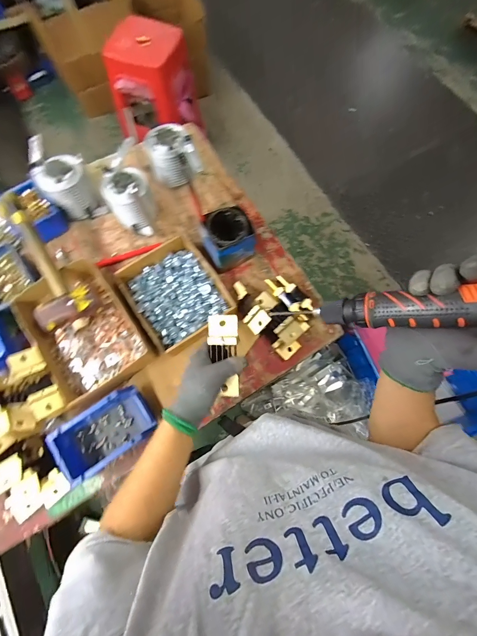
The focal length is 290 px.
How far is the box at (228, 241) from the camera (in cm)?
65.1
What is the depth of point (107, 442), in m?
0.502
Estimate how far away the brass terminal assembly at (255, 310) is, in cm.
62.6
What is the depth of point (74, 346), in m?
0.575
